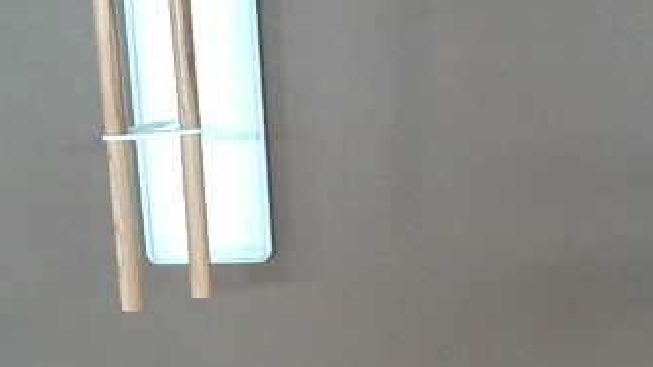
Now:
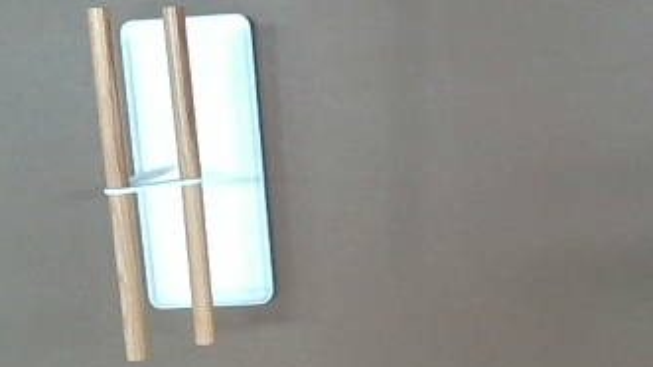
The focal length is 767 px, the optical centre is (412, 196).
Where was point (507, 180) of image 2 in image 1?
[512, 144]
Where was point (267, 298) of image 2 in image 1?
[265, 257]
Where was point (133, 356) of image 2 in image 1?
[128, 306]
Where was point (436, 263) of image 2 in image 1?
[437, 226]
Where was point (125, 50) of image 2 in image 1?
[127, 1]
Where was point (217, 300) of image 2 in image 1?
[215, 257]
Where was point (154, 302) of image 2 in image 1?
[152, 258]
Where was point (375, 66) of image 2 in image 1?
[381, 23]
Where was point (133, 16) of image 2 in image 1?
out of view
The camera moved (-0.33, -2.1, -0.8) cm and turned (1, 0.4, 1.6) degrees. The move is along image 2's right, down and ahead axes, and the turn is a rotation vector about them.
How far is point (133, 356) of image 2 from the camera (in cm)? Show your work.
Match in image 1: (128, 306)
Lens distortion: small
Corrected for the turn = (128, 306) rotated by (-1, -0.4, -1.6) degrees = (124, 328)
Disparity in y = 328 - 356 = -28 px
Pixels from centre = 328 - 196 = 132 px
Depth = (focal length * move down - pixels from centre * move ahead) / disparity = (767 * (-2.1) - 132 * (-0.8)) / (-28) = (-1610.7 - (-105.6)) / (-28) = -1505.1 / (-28) = 53.8 cm
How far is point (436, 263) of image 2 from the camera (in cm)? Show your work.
Match in image 1: (437, 226)
Lens distortion: small
Corrected for the turn = (437, 226) rotated by (-1, -0.4, -1.6) degrees = (433, 239)
Disparity in y = 239 - 263 = -24 px
Pixels from centre = 239 - 196 = 43 px
Depth = (focal length * move down - pixels from centre * move ahead) / disparity = (767 * (-2.1) - 43 * (-0.8)) / (-24) = (-1610.7 - (-34.4)) / (-24) = -1576.3 / (-24) = 65.7 cm
